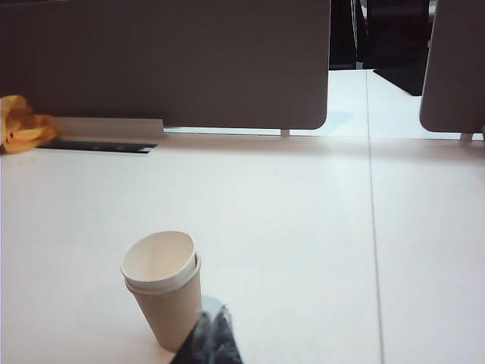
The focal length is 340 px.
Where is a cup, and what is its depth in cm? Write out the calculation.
Location: (161, 267)
Endpoints: (144, 237), (194, 324)
Span in pixels = √((194 - 144)² + (324 - 237)²) = 100 px
Real span ≈ 10.7 cm
Depth = focal length × real span / span in pixels = 340 × 10.7 / 100 = 36.4 cm
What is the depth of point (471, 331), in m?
0.358
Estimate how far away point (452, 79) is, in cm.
70.2
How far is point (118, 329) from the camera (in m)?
0.404
